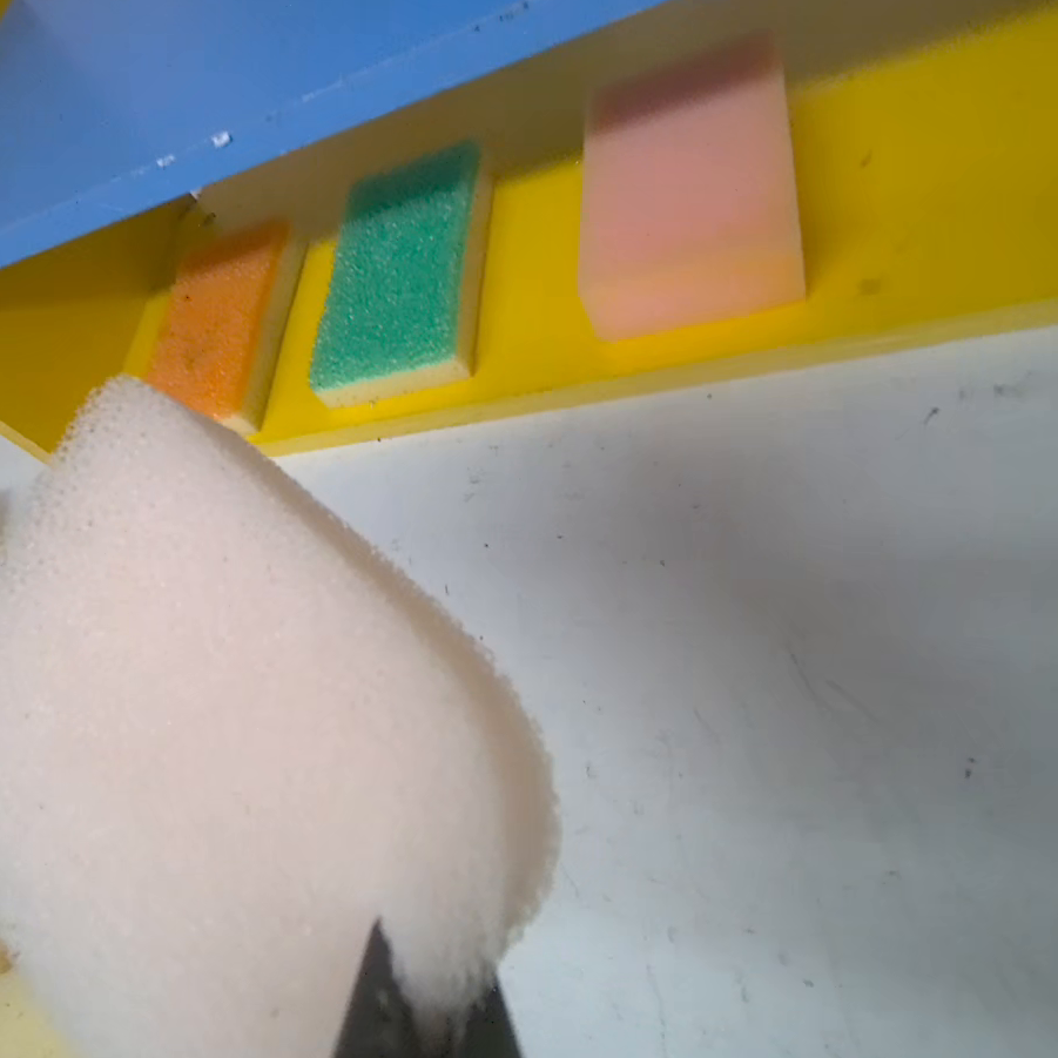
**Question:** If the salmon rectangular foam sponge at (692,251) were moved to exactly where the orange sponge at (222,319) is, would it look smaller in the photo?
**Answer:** yes

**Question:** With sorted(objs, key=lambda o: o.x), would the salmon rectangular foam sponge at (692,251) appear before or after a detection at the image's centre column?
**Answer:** after

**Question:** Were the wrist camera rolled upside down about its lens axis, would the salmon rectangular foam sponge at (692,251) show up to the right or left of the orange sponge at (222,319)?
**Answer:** left

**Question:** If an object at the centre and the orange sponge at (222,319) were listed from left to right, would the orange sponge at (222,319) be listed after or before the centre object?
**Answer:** before

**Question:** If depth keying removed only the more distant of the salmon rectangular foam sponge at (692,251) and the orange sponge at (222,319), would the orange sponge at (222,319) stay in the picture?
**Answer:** no

